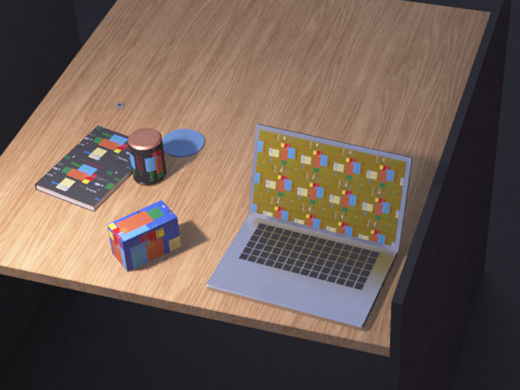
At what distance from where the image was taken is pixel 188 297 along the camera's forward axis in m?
2.458

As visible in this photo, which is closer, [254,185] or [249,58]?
[254,185]

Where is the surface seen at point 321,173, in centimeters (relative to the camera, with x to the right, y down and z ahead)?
(12.4, -4.4, 251.7)

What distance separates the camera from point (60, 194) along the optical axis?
269.2 centimetres

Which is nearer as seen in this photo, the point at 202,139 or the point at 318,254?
the point at 318,254

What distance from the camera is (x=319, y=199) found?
2538mm

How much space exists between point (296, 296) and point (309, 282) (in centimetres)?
4.6

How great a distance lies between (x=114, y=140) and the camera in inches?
110.97

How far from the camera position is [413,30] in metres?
3.120

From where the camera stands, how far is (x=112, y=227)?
2498 mm

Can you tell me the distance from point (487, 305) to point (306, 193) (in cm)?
128.6

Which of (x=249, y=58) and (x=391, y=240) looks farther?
(x=249, y=58)

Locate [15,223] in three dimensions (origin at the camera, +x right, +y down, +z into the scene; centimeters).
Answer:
(-52.1, 6.0, 264.9)

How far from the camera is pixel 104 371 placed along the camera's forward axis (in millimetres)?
3529

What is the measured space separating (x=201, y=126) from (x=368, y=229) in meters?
0.550

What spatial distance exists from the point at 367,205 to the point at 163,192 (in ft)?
1.544

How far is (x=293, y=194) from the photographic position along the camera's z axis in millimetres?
2557
